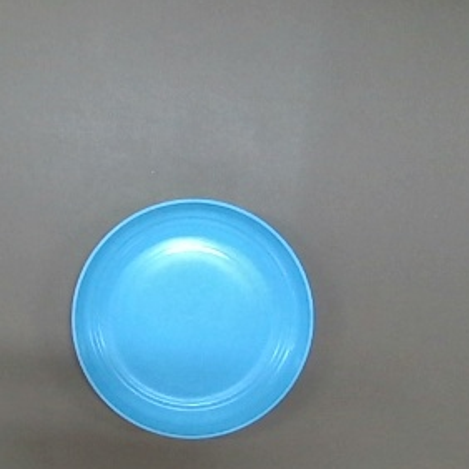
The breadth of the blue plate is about 20 cm.
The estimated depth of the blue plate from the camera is 54 cm.
